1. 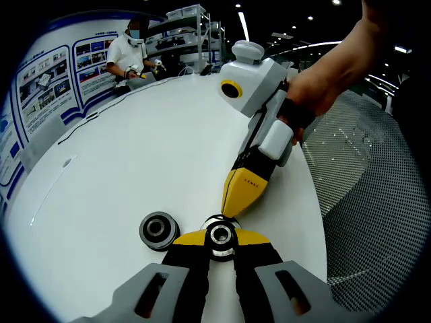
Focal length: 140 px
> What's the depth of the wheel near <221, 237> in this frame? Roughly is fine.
around 5 inches
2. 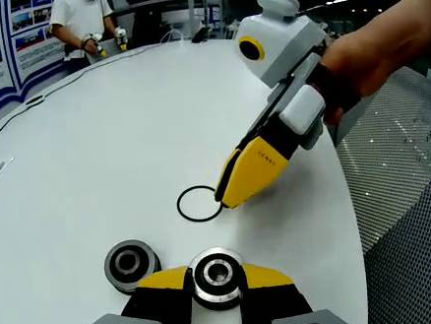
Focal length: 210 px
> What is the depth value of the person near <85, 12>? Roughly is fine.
around 38 inches
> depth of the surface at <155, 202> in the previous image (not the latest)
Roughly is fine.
around 7 inches
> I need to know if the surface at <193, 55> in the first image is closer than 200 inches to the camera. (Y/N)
Y
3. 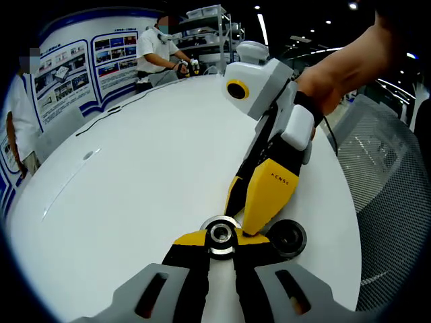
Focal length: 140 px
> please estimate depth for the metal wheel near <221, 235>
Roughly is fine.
around 5 inches
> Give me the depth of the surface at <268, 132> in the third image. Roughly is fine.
around 6 inches
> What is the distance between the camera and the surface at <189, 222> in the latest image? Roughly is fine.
around 6 inches
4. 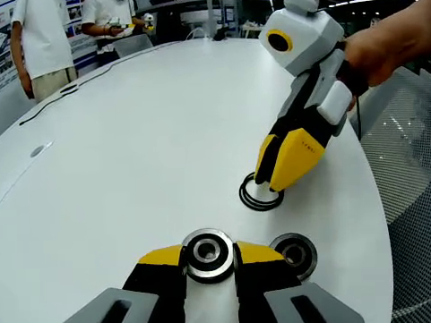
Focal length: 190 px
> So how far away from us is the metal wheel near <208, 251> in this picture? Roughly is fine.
around 5 inches
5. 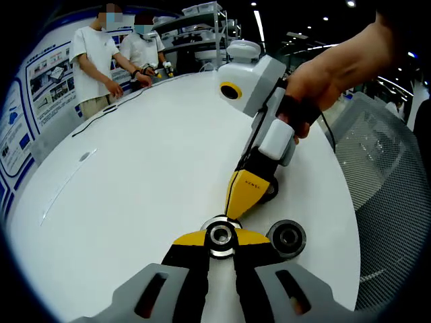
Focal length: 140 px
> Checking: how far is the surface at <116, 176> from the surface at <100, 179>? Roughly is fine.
around 2 inches
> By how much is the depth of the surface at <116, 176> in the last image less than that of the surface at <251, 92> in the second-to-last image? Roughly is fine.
7 inches
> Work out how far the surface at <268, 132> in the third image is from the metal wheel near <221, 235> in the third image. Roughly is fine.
around 5 inches
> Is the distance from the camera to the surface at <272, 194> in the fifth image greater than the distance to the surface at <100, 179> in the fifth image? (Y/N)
N
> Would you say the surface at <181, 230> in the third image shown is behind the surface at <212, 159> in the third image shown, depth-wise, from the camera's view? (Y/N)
N
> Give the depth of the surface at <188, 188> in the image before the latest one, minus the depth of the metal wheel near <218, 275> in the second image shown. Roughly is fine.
3 inches
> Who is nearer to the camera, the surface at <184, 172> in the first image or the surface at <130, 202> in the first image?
the surface at <130, 202> in the first image
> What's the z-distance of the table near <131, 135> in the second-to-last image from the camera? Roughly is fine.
around 11 inches
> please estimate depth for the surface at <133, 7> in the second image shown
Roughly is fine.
around 68 inches
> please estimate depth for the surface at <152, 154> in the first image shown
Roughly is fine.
around 10 inches
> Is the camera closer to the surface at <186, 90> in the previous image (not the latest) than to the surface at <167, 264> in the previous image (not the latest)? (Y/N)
N
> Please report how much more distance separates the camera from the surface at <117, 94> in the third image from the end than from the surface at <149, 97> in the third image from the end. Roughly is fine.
around 37 inches
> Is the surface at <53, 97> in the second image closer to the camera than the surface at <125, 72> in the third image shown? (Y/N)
Y
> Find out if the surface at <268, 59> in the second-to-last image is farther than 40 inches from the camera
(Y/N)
N
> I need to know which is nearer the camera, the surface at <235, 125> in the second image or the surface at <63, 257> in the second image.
the surface at <63, 257> in the second image
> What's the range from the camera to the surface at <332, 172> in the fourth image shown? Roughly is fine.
around 8 inches
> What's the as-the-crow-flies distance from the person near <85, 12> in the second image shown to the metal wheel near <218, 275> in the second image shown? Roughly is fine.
around 65 inches
